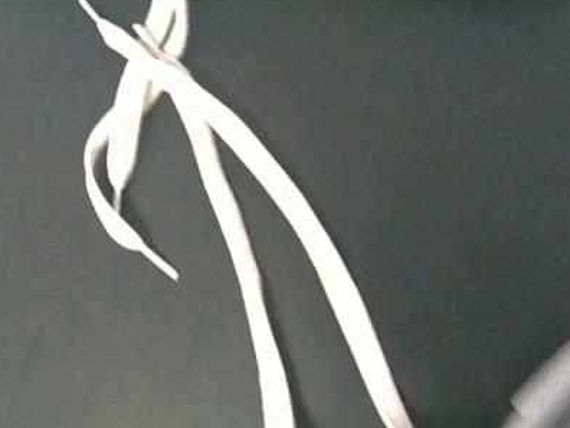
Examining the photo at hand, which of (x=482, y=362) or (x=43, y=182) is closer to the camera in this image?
(x=482, y=362)

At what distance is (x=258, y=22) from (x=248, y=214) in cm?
7.9

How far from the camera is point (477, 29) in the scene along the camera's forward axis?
220 mm

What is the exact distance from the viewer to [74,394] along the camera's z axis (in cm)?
20.5

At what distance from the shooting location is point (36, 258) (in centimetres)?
22.1

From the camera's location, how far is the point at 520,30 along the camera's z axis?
218 mm

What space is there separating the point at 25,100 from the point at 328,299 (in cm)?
15.6

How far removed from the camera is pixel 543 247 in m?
0.197

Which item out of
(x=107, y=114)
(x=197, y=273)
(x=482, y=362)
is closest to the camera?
(x=482, y=362)

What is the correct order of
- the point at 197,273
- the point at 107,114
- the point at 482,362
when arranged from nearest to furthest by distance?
the point at 482,362 < the point at 197,273 < the point at 107,114

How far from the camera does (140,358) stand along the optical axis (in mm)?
205

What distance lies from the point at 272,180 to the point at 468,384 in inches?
3.91

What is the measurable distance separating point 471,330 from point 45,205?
6.73 inches

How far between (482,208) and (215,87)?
0.112 meters

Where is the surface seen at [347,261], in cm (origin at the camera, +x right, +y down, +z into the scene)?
(2.2, 1.7, 20.5)

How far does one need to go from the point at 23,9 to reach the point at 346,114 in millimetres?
154

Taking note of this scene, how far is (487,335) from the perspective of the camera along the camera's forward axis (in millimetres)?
192

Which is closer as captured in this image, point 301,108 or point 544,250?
point 544,250

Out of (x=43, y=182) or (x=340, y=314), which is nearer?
(x=340, y=314)

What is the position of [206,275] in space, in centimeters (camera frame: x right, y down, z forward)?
(-3.0, 2.3, 21.0)

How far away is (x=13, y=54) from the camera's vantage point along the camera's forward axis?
0.248 metres

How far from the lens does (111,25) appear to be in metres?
0.243

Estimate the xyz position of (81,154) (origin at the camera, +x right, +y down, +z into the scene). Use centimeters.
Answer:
(-8.4, -2.4, 23.0)
